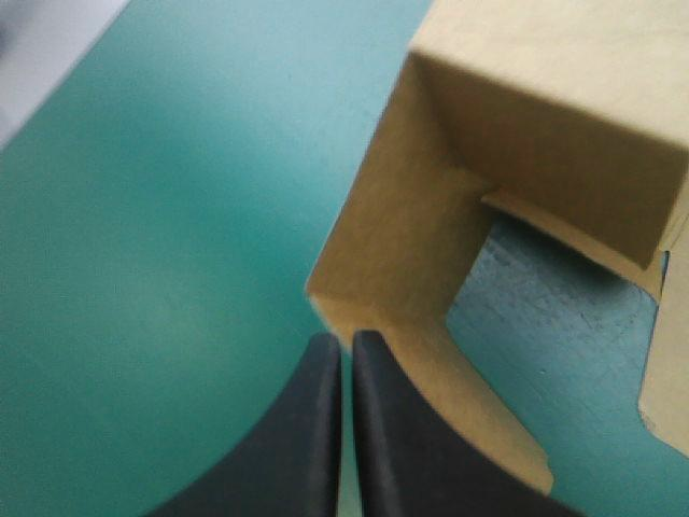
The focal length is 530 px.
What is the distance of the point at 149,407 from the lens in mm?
402

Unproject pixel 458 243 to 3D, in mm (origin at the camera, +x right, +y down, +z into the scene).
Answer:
(75, 8, 340)

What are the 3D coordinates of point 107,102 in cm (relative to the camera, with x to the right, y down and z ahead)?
(-20.3, -11.3, 46.8)

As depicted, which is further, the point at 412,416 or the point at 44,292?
the point at 44,292

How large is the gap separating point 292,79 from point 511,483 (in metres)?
0.385

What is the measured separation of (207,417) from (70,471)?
0.121 m

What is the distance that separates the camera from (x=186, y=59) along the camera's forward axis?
1.476 feet

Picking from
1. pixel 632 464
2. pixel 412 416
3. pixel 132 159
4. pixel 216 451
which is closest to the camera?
pixel 412 416

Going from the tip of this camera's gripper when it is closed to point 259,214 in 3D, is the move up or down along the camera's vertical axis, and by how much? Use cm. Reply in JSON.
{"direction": "up", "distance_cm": 4.5}

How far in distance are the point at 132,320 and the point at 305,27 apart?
0.874 feet

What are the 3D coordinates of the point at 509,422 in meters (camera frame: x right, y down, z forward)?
(0.101, 0.114, 0.322)

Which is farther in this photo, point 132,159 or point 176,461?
point 132,159

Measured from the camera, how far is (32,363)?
0.440m

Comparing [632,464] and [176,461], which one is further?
[176,461]

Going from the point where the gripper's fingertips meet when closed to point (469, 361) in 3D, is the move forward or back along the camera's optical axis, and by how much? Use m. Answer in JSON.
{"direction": "forward", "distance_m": 0.223}

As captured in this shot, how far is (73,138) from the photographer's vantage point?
472 mm

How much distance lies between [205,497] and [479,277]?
0.307 meters

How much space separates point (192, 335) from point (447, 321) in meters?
0.190

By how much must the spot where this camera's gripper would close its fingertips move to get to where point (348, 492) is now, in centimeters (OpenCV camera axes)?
(0.4, 13.9, 23.1)

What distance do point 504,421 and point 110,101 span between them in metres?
0.402

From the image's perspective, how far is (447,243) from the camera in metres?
0.334

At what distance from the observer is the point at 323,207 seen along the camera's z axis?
39.0 centimetres

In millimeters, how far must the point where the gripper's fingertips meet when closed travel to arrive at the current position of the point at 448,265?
233

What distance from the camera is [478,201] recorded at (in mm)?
334

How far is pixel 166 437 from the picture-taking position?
1.291 feet

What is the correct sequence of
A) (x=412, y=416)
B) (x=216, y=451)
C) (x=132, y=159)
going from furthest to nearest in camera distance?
(x=132, y=159) > (x=216, y=451) > (x=412, y=416)

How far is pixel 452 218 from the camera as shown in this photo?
326 mm
